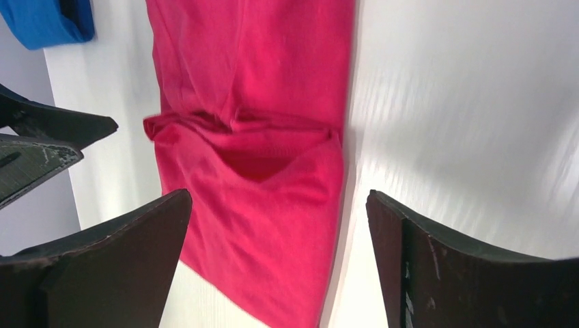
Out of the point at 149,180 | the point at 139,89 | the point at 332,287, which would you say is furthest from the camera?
the point at 149,180

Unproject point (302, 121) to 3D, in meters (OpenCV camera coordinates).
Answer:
(0.010, -0.027, 0.194)

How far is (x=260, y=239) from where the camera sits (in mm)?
239

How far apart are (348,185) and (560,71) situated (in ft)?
0.378

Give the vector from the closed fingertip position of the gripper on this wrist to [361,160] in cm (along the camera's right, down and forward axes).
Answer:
(5.3, -1.9, 3.3)

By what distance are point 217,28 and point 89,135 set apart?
173 millimetres

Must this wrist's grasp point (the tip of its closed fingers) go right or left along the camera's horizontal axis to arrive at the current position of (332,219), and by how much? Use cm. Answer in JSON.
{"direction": "right", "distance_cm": 3.7}

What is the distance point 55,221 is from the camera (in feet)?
2.266

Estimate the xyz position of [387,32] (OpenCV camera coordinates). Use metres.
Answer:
(0.054, -0.069, 0.155)

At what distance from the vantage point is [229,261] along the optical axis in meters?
0.273

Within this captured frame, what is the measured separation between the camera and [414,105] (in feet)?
0.510

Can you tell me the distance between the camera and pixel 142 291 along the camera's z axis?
10.2 centimetres

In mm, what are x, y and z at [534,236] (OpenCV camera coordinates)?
(116, 35, 136)

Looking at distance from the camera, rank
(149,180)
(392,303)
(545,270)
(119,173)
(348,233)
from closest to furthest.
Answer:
(545,270) < (392,303) < (348,233) < (149,180) < (119,173)

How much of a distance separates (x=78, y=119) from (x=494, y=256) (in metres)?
0.331

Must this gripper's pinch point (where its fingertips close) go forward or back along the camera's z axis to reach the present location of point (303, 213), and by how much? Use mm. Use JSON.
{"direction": "forward", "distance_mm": 57}

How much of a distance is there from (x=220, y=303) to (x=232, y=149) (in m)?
0.209

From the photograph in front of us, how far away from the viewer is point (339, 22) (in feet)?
0.538

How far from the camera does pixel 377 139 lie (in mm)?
173

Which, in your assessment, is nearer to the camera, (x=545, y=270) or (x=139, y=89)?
(x=545, y=270)

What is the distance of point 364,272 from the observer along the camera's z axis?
200 millimetres

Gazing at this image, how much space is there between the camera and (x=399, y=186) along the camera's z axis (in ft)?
0.561

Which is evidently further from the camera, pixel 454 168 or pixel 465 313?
pixel 454 168

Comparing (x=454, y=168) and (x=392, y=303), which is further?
(x=454, y=168)

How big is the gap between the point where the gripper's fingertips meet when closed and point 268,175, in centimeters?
6.1

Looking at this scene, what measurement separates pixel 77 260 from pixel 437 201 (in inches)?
6.31

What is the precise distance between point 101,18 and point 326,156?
1.147ft
